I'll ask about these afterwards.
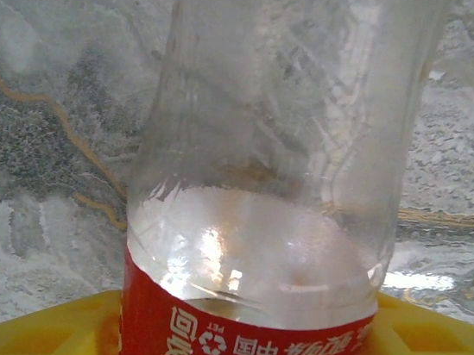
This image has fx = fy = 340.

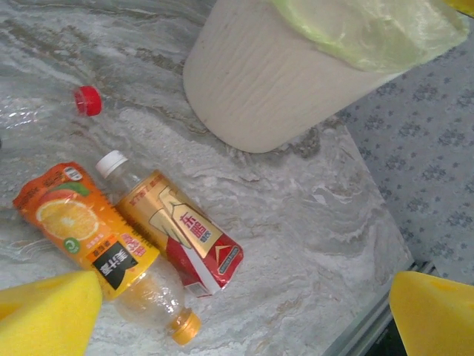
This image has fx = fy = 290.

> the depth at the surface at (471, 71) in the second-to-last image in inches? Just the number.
4.2
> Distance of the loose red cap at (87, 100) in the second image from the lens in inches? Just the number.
12.1
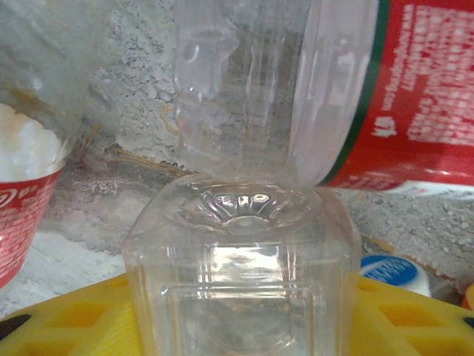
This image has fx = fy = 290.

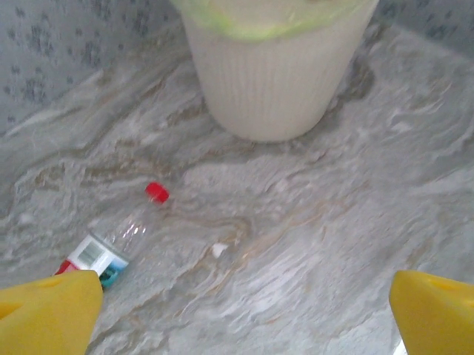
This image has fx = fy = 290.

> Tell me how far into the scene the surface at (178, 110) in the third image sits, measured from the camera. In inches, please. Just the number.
4.4
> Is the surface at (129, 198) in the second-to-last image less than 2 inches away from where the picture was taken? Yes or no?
No
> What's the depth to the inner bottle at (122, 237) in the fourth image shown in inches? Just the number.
16.1
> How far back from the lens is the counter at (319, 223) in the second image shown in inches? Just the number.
20.3
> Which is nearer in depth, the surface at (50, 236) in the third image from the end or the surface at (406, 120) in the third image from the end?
surface at (50, 236) in the third image from the end
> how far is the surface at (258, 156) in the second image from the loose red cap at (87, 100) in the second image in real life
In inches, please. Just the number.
10.7
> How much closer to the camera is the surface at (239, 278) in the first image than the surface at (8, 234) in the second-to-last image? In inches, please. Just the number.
0.9
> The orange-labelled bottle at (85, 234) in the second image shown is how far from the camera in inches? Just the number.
9.8
